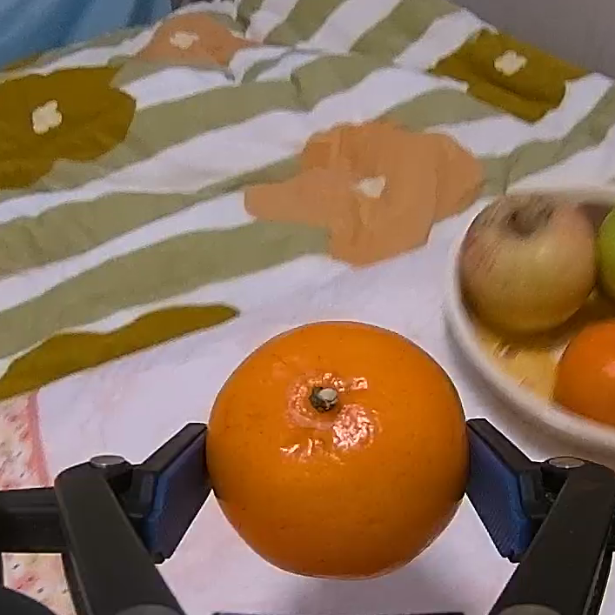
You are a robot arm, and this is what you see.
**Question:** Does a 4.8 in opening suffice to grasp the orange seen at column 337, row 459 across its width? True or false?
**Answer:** True.

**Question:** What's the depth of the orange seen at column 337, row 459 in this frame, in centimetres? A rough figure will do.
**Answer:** Around 12 cm.

